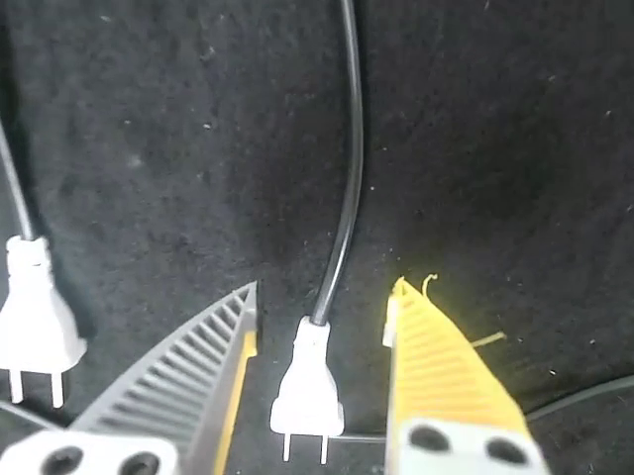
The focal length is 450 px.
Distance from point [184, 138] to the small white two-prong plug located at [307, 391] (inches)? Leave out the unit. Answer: 3
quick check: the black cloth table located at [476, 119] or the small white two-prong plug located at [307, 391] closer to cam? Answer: black cloth table
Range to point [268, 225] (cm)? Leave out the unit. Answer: 12
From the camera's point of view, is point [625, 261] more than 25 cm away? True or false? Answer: False
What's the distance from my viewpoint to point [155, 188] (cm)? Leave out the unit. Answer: 12
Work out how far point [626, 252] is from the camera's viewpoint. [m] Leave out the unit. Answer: 0.13
